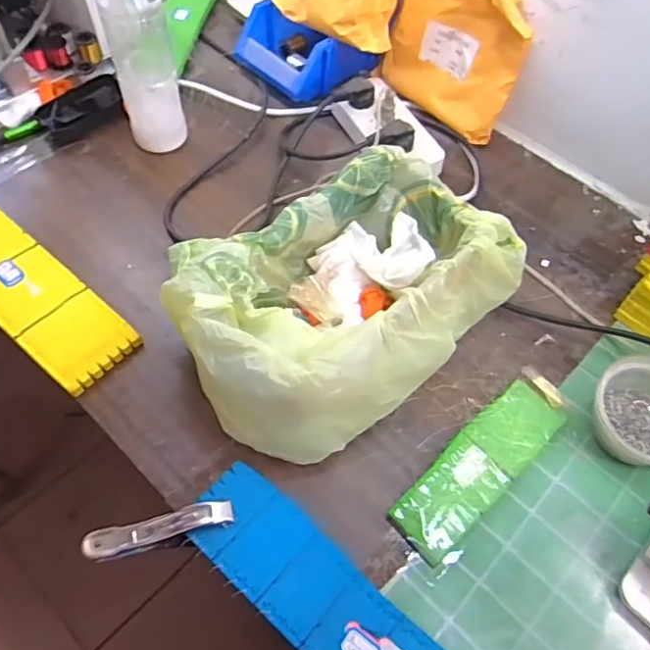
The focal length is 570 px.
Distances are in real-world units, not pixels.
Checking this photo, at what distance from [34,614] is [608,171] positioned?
3.721ft

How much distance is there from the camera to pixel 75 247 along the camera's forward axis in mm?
603

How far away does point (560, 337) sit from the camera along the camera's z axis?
0.57m

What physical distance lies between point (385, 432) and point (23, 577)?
2.828ft

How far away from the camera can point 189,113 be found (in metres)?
0.70

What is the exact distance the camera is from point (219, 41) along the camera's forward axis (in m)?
0.80

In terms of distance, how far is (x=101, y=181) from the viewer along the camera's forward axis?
65.4 cm

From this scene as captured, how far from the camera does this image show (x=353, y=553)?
0.45 meters

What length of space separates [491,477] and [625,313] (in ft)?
0.76

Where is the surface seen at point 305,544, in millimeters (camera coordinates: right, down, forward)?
(-15, 166, 431)

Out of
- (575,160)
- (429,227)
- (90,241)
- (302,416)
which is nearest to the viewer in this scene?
(302,416)

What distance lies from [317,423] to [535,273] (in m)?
0.31

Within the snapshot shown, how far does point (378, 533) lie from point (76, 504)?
0.80 m

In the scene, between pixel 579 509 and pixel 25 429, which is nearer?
pixel 579 509

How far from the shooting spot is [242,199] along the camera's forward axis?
0.64 metres

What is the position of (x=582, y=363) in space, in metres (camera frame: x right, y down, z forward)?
(0.252, 0.037, 0.555)

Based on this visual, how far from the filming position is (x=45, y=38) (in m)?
0.69

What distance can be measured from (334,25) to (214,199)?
0.25 metres

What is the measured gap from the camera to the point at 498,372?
54.0cm

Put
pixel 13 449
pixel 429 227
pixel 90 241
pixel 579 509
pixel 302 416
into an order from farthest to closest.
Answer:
pixel 13 449, pixel 90 241, pixel 429 227, pixel 579 509, pixel 302 416

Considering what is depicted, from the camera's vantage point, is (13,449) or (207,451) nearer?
(207,451)

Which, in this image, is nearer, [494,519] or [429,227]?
[494,519]

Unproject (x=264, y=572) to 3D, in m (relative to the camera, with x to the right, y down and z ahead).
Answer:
(-0.045, 0.183, 0.422)
